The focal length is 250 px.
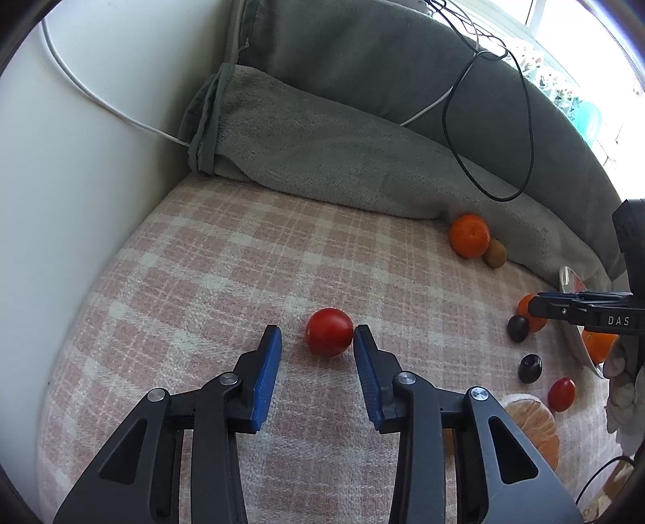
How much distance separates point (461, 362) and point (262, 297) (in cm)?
13.8

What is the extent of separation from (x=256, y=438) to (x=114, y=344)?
0.298 feet

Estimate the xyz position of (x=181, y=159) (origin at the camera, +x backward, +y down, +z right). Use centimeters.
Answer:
(-19.0, -10.0, -12.6)

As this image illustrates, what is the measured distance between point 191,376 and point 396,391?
0.094 m

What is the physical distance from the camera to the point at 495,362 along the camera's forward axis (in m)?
0.145

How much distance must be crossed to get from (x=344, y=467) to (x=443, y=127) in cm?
26.4

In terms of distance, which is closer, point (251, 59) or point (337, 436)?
point (337, 436)

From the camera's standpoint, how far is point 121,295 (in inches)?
4.52

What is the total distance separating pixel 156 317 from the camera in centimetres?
11.5

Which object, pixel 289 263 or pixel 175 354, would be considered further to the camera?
pixel 289 263

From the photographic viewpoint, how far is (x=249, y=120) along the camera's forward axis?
171mm

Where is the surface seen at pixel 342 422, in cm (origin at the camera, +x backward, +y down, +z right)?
(-10.5, 7.6, 1.2)

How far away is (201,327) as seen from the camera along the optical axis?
119 millimetres

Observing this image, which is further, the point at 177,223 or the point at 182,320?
the point at 177,223

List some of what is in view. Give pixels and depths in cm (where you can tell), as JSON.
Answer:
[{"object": "peeled tangerine", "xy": [532, 423]}, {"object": "red tomato", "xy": [329, 331], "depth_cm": 11.7}, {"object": "white wall", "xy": [81, 181]}]

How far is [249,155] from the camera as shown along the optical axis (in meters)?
0.182

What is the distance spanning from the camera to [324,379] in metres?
0.118

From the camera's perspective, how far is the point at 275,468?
0.084m
